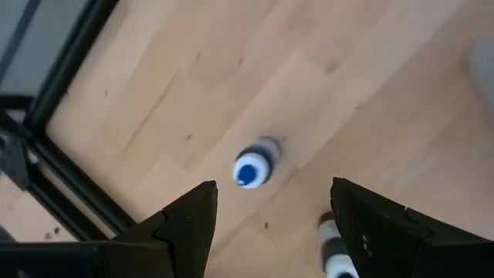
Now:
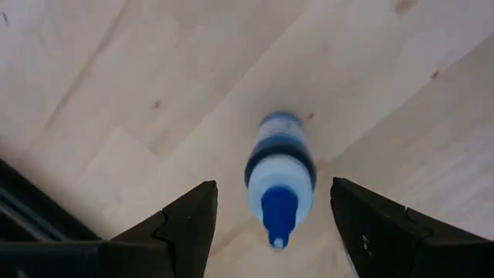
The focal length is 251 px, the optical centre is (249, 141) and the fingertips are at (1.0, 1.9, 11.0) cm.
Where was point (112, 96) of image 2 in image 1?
[162, 132]
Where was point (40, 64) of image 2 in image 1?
[121, 115]
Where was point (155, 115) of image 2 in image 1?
[187, 144]
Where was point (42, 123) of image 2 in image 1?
[118, 152]
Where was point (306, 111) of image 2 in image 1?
[281, 135]
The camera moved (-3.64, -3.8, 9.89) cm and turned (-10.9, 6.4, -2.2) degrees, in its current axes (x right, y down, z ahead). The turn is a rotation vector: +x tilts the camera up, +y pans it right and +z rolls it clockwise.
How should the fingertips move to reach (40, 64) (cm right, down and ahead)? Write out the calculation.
In image 1: (121, 115)
Lens distortion: small
Corrected for the turn = (121, 115) rotated by (10.9, -6.4, 2.2) degrees = (79, 55)
Parallax in x = 79 − 40 = 39 px
Pixels from centre = 79 − 249 = -170 px
Depth = (focal length × move right − pixels from centre × move ahead) / parallax = (251 × (-3.64) − (-170) × 9.89) / 39 = (-913.64 − (-1681.3)) / 39 = 767.66 / 39 = 19.7 cm
Right of the camera ≈ -16.7 cm
Down from the camera ≈ -6.1 cm
Offset = (right, down, depth) − fingertips = (-16.7, -6.1, 19.7) − (1.0, 1.9, 11.0) = (-17.7, -8.0, 8.7) cm
Is that point where the fingertips would close? no
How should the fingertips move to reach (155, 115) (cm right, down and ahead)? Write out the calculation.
In image 1: (187, 144)
Lens distortion: small
Corrected for the turn = (187, 144) rotated by (10.9, -6.4, 2.2) degrees = (156, 92)
Parallax in y = 92 − 115 = -23 px
Pixels from centre = 92 − 141 = -49 px
Depth = (focal length × move down − pixels from centre × move ahead) / parallax = (251 × (-3.8) − (-49) × 9.89) / (-23) = (-953.8 − (-484.61)) / (-23) = -469.19 / (-23) = 20.4 cm
Right of the camera = (x − centre x) × depth / focal length = (155 − 249) × 20.4 / 251 = -7.6 cm
Down from the camera = (y − centre y) × depth / focal length = (115 − 141) × 20.4 / 251 = -2.1 cm
Offset = (right, down, depth) − fingertips = (-7.6, -2.1, 20.4) − (1.0, 1.9, 11.0) = (-8.6, -4.0, 9.4) cm
Is that point where the fingertips would close? no
